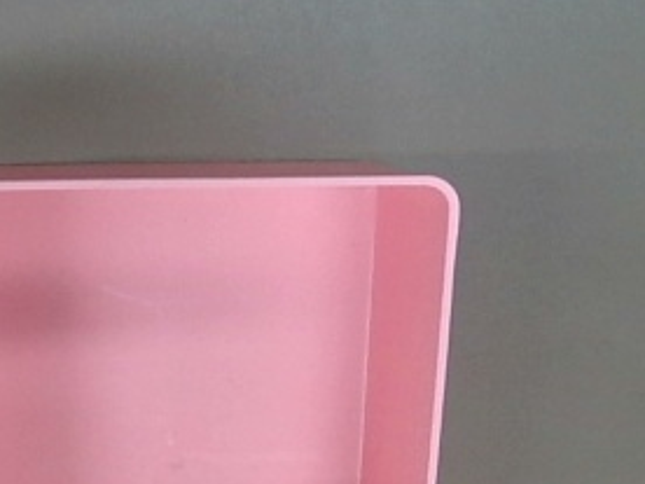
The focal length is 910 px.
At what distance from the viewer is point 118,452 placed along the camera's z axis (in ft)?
1.61

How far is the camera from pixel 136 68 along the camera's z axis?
44.5 centimetres

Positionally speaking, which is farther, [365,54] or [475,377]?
[475,377]

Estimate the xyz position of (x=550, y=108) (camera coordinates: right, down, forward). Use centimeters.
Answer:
(11.3, -6.7, 48.7)

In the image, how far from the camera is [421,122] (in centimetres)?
47.7

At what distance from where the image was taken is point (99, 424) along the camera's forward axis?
485 mm

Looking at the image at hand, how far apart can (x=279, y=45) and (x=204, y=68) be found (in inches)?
1.52

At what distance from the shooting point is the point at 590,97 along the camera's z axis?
0.49 metres

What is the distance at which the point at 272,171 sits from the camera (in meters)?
0.43

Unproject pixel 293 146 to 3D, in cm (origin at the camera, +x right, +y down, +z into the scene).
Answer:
(-1.6, -4.8, 46.9)

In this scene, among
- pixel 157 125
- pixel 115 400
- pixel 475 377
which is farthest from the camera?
pixel 475 377

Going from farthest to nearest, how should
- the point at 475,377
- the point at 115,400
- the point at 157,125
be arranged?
the point at 475,377
the point at 115,400
the point at 157,125

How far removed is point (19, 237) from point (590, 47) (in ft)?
0.99

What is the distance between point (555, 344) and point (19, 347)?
0.29 metres

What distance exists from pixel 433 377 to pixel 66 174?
19.1 centimetres

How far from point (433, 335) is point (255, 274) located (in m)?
0.11

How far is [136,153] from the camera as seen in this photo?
1.492 ft

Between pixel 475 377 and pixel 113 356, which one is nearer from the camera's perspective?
pixel 113 356

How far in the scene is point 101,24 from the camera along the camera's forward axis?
0.44 m

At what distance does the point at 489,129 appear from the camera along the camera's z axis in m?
0.48

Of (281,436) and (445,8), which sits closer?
(445,8)

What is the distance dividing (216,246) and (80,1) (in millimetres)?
140

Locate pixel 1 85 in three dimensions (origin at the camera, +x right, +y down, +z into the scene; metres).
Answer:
(-0.159, -0.078, 0.435)
